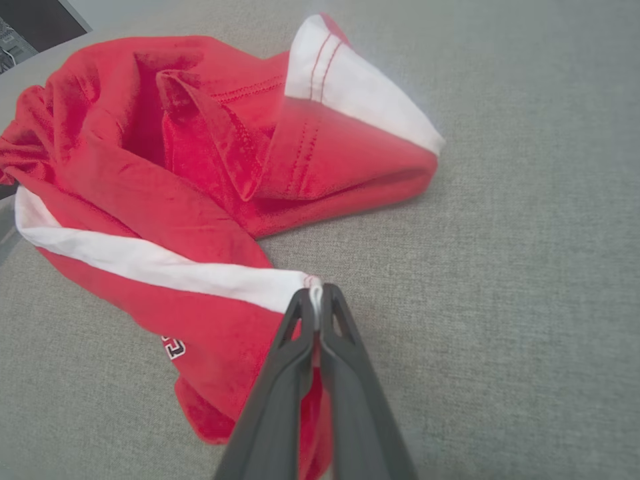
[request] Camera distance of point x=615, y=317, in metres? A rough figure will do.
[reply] 0.12 metres.
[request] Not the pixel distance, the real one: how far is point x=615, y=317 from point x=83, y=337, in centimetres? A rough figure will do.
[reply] 26 centimetres.
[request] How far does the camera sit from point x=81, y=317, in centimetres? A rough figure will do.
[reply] 19 centimetres.
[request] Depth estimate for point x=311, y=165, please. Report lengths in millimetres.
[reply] 141 millimetres.
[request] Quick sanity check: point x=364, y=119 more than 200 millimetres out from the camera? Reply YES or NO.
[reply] NO.
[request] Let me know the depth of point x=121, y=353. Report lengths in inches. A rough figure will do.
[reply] 7 inches.
